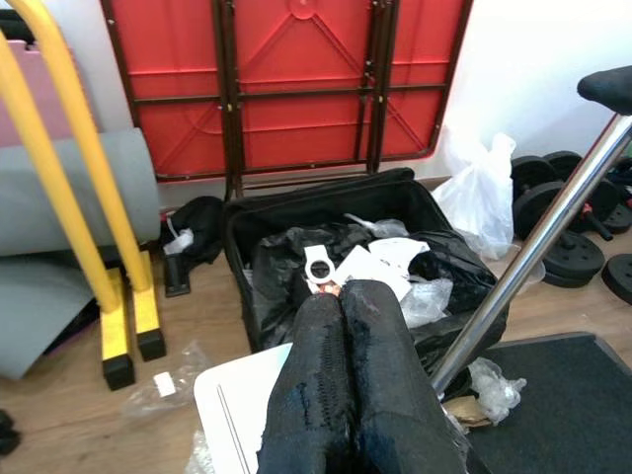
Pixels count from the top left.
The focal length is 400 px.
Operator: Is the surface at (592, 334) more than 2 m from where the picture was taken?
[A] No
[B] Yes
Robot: [A]
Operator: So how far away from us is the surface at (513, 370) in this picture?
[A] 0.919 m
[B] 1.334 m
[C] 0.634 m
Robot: [A]
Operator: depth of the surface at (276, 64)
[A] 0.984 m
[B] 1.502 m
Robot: [A]
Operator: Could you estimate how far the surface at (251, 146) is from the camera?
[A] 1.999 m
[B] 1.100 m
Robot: [B]
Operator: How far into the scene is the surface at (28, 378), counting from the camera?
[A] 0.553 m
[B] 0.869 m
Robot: [B]
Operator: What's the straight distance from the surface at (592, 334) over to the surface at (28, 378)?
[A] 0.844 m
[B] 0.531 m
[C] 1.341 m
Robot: [C]
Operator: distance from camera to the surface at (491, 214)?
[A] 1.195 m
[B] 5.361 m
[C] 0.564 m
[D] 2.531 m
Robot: [A]
